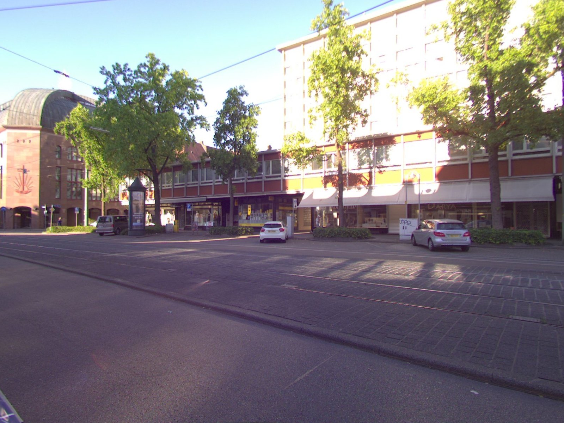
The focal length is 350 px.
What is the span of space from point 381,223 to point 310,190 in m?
6.83

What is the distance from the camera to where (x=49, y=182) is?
56180 millimetres

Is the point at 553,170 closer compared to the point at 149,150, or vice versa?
the point at 553,170

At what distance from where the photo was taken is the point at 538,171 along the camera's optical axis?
2325cm

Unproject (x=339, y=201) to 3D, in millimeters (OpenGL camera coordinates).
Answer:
(4261, 738, -26428)

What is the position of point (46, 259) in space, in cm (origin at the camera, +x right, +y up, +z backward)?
(-796, -160, -1137)

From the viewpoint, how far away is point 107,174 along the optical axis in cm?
4180

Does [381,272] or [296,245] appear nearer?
[381,272]

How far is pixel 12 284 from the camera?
739 cm

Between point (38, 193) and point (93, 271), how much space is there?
57708mm

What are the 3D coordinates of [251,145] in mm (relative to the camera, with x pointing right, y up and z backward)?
(-2673, 5624, -30711)

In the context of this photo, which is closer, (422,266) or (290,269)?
(290,269)

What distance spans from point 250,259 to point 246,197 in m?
24.7

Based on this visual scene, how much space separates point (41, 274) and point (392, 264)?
998 cm

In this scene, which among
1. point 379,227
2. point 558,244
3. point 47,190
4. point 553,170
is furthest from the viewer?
point 47,190

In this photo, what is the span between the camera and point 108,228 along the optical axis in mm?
32668

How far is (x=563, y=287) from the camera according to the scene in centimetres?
729

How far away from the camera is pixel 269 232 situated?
2344cm

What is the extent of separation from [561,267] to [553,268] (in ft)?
1.34

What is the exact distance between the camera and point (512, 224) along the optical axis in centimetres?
2638

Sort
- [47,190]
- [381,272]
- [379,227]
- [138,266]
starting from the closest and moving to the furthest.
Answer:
[381,272] → [138,266] → [379,227] → [47,190]

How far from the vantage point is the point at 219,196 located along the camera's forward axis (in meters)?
38.2

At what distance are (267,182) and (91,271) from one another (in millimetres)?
26686
